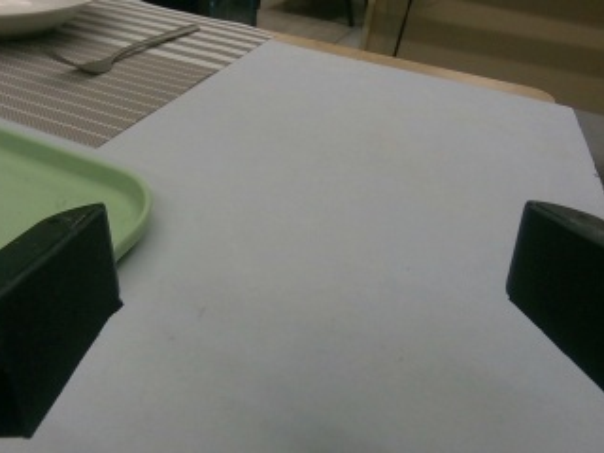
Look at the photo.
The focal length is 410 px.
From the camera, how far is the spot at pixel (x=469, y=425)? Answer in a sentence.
It's about 13.9 centimetres away.
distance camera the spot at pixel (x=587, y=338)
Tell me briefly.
Depth: 7.5 centimetres.
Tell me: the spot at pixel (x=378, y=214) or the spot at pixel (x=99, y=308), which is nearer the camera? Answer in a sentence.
It looks like the spot at pixel (x=99, y=308) is nearer.
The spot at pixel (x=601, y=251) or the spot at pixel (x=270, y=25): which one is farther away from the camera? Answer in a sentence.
My answer is the spot at pixel (x=270, y=25).
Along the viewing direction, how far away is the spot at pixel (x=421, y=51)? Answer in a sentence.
Its depth is about 142.1 centimetres.
